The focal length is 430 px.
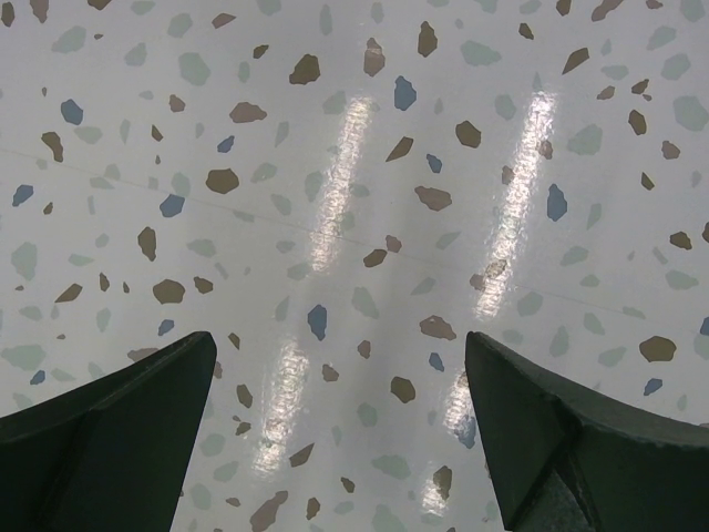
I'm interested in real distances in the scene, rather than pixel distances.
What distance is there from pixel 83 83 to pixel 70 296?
0.409 ft

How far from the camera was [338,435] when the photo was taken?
0.805ft

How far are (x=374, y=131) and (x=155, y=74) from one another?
0.13 m

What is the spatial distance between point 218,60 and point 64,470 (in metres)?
0.23

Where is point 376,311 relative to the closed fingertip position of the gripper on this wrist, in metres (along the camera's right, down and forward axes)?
(0.016, -0.001, 0.094)

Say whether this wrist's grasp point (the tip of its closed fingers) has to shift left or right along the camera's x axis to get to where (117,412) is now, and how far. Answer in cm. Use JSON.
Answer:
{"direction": "left", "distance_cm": 4.2}

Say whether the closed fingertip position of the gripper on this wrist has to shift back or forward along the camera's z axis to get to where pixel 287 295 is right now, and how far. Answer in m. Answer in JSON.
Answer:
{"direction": "forward", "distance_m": 0.097}

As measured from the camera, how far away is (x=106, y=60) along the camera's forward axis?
248 millimetres

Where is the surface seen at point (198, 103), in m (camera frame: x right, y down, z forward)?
(-0.093, -0.095, 0.245)

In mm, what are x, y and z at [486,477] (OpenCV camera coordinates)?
(70, 117, 241)

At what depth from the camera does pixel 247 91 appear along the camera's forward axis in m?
0.24

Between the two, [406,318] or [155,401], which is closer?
[155,401]

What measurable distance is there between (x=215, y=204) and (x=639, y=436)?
0.23 m

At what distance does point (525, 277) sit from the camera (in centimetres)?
23.7

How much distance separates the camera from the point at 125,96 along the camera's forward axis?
0.812 ft

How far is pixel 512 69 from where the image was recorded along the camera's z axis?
23.5 cm

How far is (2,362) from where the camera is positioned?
256 millimetres

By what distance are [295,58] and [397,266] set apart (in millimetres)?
130

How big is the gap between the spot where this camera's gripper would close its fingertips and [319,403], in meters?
0.11

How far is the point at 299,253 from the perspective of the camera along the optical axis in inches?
9.61

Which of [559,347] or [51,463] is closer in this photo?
[51,463]

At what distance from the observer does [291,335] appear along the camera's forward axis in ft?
0.81

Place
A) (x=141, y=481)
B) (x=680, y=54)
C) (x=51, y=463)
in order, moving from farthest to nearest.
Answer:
(x=680, y=54) > (x=141, y=481) > (x=51, y=463)

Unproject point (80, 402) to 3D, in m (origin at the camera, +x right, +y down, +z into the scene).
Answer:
(-0.056, 0.026, 0.084)

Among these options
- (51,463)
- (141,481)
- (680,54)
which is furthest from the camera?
(680,54)

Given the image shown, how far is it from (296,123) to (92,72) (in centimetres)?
12.4

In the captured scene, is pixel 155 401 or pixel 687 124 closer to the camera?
pixel 155 401
